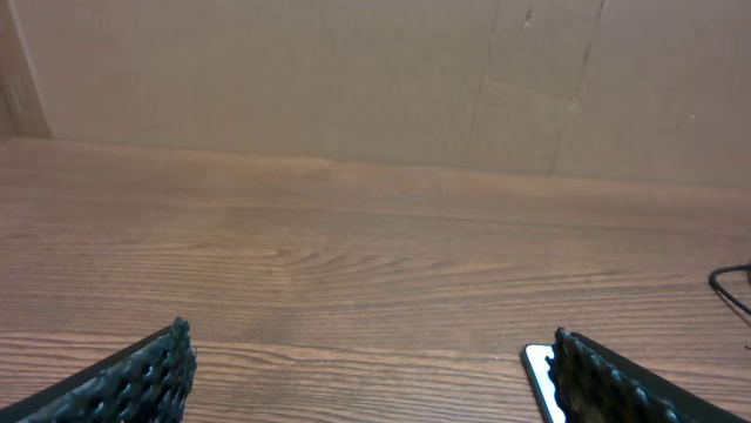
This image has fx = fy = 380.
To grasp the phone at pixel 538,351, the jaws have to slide right.
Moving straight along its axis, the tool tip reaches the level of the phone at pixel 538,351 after 6.0 inches.
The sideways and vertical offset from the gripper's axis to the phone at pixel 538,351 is 5.1 inches to the right and 6.3 inches down.
